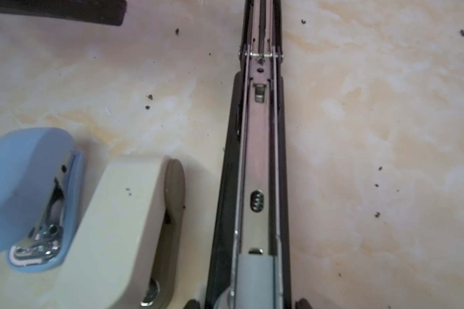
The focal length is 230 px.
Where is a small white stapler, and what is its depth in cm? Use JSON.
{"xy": [116, 275], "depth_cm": 6.9}
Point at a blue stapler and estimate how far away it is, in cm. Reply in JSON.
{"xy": [7, 208], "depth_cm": 8.3}
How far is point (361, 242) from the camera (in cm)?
11.2
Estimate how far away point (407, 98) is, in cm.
15.1
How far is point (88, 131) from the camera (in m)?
0.139
